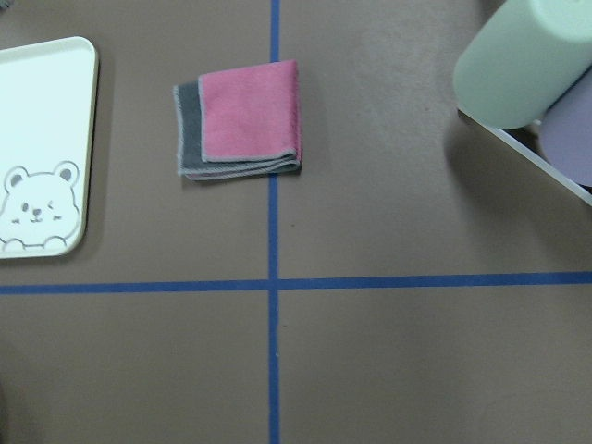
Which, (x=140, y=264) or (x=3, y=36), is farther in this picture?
(x=3, y=36)

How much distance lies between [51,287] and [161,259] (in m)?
0.141

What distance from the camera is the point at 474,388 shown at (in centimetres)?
35.7

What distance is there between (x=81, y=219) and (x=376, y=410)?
375 mm

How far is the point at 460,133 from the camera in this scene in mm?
407

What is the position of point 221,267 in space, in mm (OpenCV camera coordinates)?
(-77, 49, 438)

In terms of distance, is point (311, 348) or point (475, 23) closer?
point (311, 348)

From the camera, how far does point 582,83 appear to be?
0.285 metres

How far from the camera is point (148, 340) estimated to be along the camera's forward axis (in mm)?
441

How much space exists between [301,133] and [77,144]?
0.283 meters

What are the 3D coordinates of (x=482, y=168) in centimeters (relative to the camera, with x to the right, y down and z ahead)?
(17.2, -4.8, 39.5)

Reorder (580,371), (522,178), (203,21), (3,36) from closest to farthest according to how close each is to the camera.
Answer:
(580,371), (522,178), (203,21), (3,36)

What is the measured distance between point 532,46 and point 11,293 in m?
0.569

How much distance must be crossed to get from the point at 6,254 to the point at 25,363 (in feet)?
0.429

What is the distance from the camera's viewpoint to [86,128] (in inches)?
20.59

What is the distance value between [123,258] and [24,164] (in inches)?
7.89

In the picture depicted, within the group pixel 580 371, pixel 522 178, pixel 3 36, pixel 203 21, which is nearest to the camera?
pixel 580 371

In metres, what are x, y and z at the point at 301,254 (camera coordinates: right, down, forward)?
(0.005, 0.034, 0.420)

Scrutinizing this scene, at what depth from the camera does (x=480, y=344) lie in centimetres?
36.3

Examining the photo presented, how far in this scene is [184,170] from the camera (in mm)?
465

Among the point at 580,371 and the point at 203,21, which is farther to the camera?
the point at 203,21

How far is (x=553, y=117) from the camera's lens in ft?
1.074

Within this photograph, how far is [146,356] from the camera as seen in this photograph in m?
0.438
